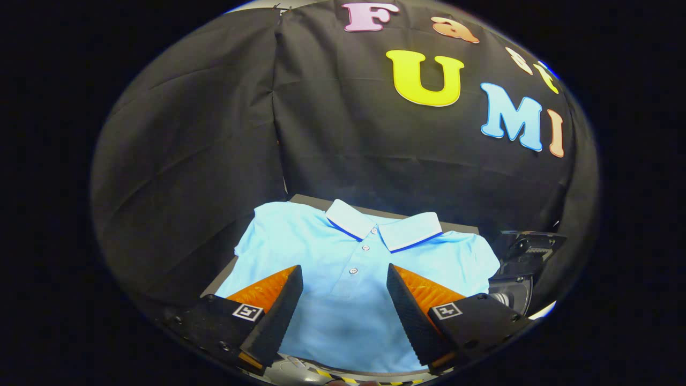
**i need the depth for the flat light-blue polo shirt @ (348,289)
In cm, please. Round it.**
Its depth is about 16 cm.

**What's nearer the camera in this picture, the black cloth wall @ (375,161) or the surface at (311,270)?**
The surface at (311,270) is nearer.

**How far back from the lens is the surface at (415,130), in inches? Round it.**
25 in, roughly.

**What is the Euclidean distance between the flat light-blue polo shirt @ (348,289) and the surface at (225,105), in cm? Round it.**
Best guess: 66 cm.

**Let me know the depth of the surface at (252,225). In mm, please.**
Approximately 260 mm.

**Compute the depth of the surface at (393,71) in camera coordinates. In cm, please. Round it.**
Maybe 50 cm.

